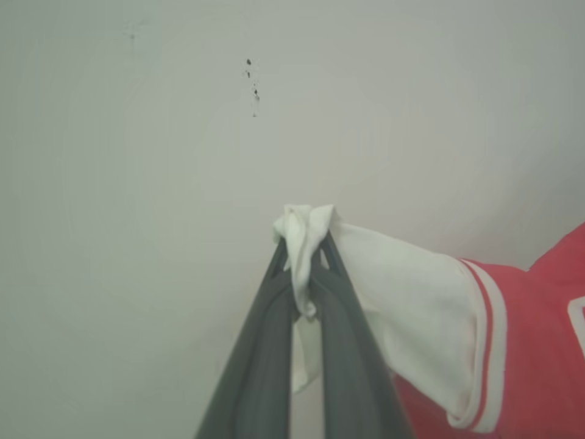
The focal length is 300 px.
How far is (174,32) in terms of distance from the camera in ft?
0.732

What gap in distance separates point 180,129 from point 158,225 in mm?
98

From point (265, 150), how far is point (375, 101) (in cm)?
13.7

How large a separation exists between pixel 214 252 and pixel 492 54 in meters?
0.399

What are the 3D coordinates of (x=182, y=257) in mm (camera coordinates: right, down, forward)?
(-112, 39, 317)

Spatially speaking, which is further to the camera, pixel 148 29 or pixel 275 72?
pixel 275 72

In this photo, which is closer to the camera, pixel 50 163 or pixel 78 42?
pixel 78 42

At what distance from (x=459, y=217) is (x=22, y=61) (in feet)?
1.518

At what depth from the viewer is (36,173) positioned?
0.257m

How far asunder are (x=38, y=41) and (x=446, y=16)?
38.5cm

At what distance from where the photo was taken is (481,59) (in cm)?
32.9

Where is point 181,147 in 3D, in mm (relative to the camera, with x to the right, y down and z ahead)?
(-95, -63, 264)

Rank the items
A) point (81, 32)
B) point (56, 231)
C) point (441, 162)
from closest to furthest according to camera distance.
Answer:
point (81, 32) → point (56, 231) → point (441, 162)

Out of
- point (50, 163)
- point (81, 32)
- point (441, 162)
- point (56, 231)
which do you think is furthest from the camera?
point (441, 162)

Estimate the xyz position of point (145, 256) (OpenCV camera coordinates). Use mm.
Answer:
(-143, 36, 306)

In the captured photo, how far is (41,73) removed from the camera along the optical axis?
226 mm

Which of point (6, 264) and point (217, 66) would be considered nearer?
point (217, 66)

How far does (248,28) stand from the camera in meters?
0.236

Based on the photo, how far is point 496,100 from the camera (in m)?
0.341

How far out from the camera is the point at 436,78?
0.323m

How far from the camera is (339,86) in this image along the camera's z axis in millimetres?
309

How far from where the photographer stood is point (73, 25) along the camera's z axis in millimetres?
215

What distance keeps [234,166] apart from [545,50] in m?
0.417
